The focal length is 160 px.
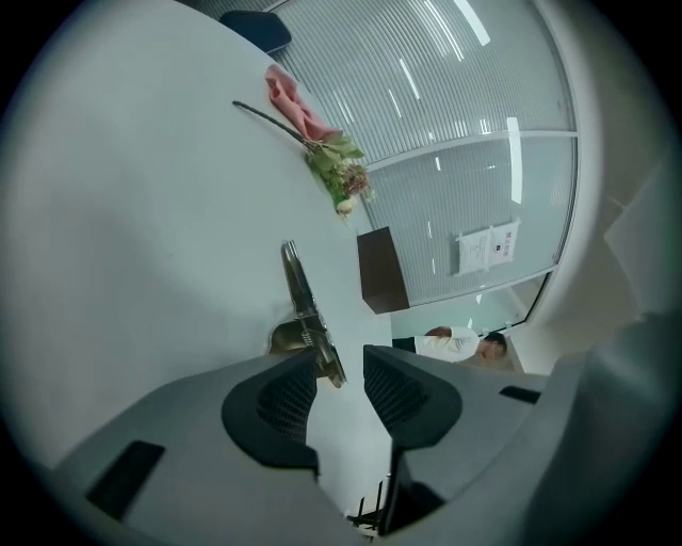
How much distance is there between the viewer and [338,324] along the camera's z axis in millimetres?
215

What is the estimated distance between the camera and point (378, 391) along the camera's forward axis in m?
0.080

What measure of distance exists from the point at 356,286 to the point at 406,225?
28.24 inches

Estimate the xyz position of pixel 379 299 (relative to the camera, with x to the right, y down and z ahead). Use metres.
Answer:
(0.094, 0.066, 0.361)

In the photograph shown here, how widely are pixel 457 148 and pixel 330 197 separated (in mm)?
794

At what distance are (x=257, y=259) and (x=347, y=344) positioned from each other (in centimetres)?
18.0

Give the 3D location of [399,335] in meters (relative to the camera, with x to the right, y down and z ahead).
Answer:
(0.719, 0.778, 1.791)

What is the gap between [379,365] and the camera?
0.260 ft

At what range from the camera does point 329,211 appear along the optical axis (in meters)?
0.301

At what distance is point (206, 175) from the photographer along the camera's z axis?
0.083m

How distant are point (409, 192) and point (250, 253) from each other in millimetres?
889

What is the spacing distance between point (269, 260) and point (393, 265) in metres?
0.302

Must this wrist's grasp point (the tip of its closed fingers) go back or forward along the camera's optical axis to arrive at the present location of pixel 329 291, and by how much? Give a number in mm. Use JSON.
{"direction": "forward", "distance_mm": 108}

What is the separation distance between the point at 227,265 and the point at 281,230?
0.240 feet

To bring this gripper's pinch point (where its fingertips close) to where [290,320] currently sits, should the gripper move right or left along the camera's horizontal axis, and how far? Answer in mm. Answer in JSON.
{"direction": "left", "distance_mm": 50}

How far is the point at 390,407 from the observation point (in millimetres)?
70

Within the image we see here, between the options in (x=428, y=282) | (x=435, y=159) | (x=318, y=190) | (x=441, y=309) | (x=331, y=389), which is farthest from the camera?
(x=441, y=309)

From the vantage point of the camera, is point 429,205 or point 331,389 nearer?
point 331,389

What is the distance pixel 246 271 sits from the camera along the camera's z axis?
0.105 meters

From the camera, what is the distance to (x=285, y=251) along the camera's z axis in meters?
0.144

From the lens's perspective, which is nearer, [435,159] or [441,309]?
[435,159]

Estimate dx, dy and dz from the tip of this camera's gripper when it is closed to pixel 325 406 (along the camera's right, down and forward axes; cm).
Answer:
(-2.2, 8.7, 2.6)

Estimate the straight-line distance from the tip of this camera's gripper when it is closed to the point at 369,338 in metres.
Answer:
0.252

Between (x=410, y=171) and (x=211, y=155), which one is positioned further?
(x=410, y=171)

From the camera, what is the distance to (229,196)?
101 mm

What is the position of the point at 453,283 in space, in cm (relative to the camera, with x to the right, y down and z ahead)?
(87.5, 9.5, 108.2)

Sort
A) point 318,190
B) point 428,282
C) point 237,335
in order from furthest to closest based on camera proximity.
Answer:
point 428,282 > point 318,190 > point 237,335
